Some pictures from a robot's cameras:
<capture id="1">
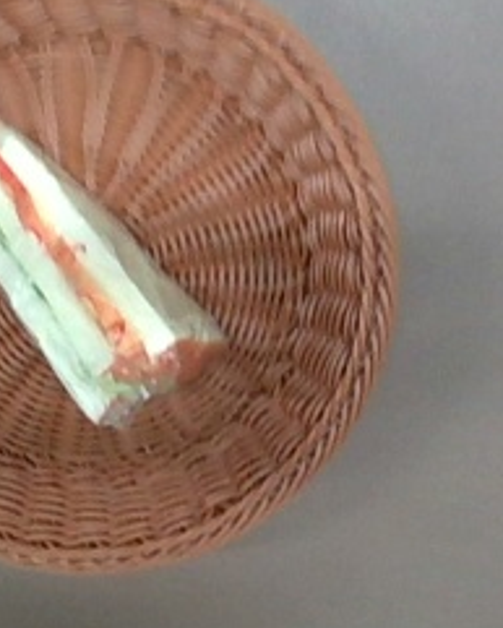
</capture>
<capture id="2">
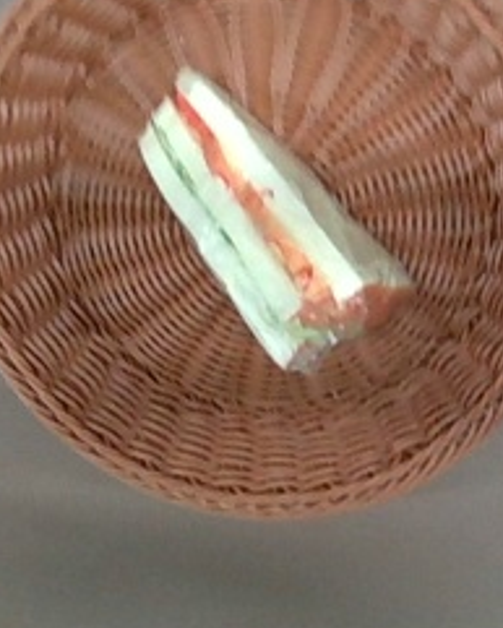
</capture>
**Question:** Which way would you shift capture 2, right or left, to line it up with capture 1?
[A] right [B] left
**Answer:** [B] left

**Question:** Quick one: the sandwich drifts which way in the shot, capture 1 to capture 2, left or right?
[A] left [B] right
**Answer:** [B] right

